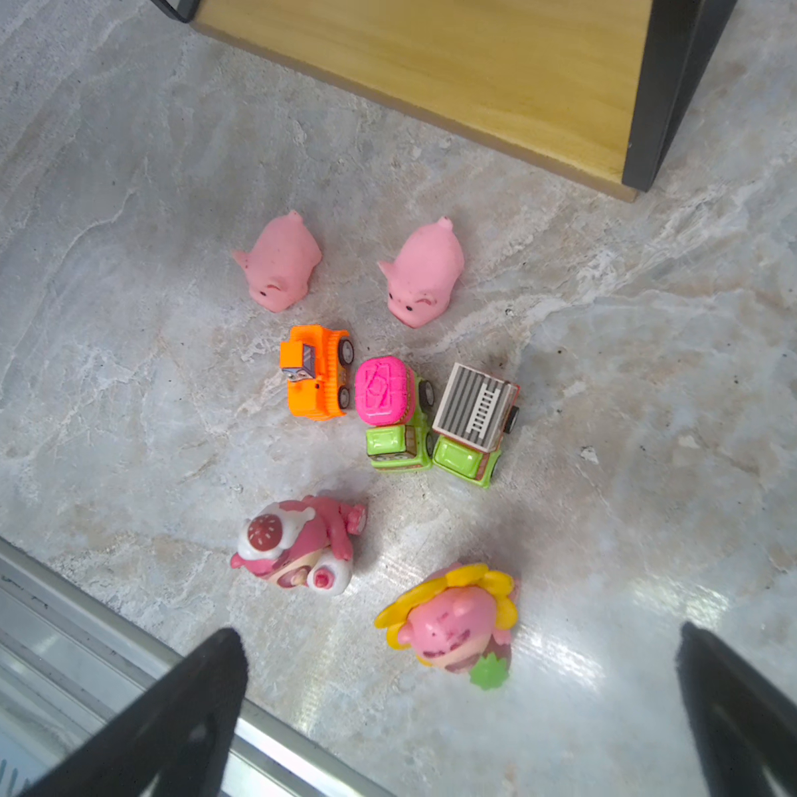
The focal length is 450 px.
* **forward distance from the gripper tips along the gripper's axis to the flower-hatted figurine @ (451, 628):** 5.0 cm
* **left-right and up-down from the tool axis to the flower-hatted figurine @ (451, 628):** 0.3 cm left, 5.8 cm down
